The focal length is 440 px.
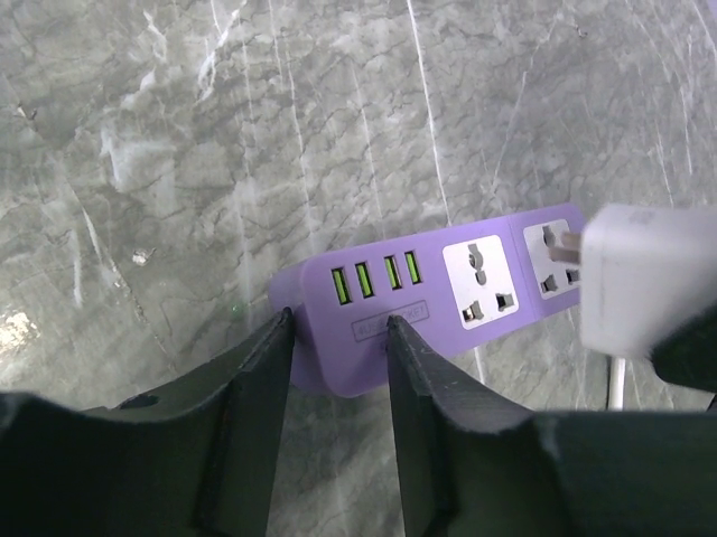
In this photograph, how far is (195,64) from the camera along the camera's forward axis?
167 mm

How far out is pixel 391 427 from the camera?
18.2 centimetres

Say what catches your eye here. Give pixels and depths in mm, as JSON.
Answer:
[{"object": "strip", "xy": [448, 291], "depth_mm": 168}]

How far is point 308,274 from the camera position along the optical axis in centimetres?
14.1

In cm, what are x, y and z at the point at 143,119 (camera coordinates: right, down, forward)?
(-7.6, -5.4, 15.5)

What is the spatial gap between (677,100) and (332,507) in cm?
42.1

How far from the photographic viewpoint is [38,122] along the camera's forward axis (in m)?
0.14

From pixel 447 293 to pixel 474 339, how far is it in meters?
0.02

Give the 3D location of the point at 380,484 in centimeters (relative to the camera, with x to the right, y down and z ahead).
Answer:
(0.9, 8.6, 17.5)

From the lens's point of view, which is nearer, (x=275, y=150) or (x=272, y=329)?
(x=272, y=329)

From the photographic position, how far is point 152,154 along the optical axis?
154mm

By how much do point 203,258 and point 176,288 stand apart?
14 mm

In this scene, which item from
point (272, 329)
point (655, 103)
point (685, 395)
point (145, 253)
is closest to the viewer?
point (272, 329)

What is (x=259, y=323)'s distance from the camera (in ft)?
0.53

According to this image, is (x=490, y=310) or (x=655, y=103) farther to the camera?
(x=655, y=103)

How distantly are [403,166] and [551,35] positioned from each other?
0.17 metres

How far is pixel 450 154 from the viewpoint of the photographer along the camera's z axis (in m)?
0.23

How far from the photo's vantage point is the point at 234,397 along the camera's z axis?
0.264 feet
